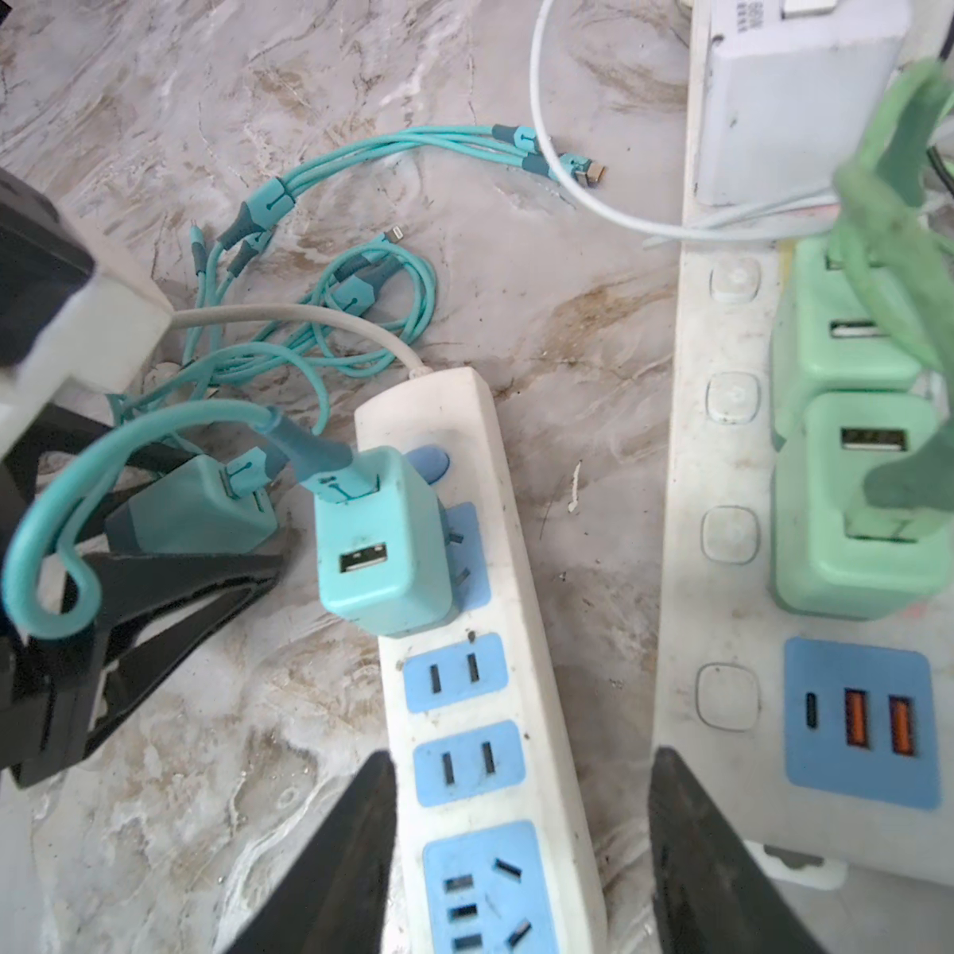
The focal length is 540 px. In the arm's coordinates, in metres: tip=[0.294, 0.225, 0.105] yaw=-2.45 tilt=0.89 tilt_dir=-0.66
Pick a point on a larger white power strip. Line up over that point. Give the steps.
Larger white power strip: pixel (721, 579)
Spot straight below the gripper: (596, 751)
Error right in the picture: about 0.043 m
Error up in the picture: about 0.044 m
Picture right, in the arm's axes = (cos(yaw), sin(yaw)) = (cos(-2.45), sin(-2.45)) = (-0.770, -0.638)
Picture up, in the arm's axes = (-sin(yaw), cos(yaw)) = (0.638, -0.770)
Move = error right * picture right + error up * picture up = 0.043 * (-0.770, -0.638) + 0.044 * (0.638, -0.770) = (-0.005, -0.061) m
Target = tip + move = (0.294, 0.225) + (-0.005, -0.061) = (0.289, 0.164) m
Length of the move = sqrt((-0.005)^2 + (-0.061)^2) = 0.061 m
Lined up already (within 0.02 m)? 0.061 >= 0.02, so no
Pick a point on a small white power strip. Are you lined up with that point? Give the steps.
Small white power strip: pixel (474, 825)
Spot straight below the gripper: (596, 751)
Error right in the picture: about -0.032 m
Error up in the picture: about -0.016 m
Picture right, in the arm's axes = (cos(yaw), sin(yaw)) = (cos(-2.45), sin(-2.45)) = (-0.770, -0.638)
Picture up, in the arm's axes = (-sin(yaw), cos(yaw)) = (0.638, -0.770)
Move = error right * picture right + error up * picture up = -0.032 * (-0.770, -0.638) + (-0.016) * (0.638, -0.770) = (0.014, 0.033) m
Target = tip + move = (0.294, 0.225) + (0.014, 0.033) = (0.308, 0.258) m
Length of the move = sqrt(0.014^2 + 0.033^2) = 0.036 m
Lined up (within 0.02 m)? 0.036 >= 0.02, so no
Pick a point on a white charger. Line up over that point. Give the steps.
White charger: pixel (795, 99)
Spot straight below the gripper: (596, 751)
Error right in the picture: about 0.076 m
Error up in the picture: about 0.163 m
Picture right, in the arm's axes = (cos(yaw), sin(yaw)) = (cos(-2.45), sin(-2.45)) = (-0.770, -0.638)
Picture up, in the arm's axes = (-sin(yaw), cos(yaw)) = (0.638, -0.770)
Move = error right * picture right + error up * picture up = 0.076 * (-0.770, -0.638) + 0.163 * (0.638, -0.770) = (0.045, -0.174) m
Target = tip + move = (0.294, 0.225) + (0.045, -0.174) = (0.339, 0.051) m
Length of the move = sqrt(0.045^2 + (-0.174)^2) = 0.180 m
Lined up already (within 0.02 m)? 0.180 >= 0.02, so no
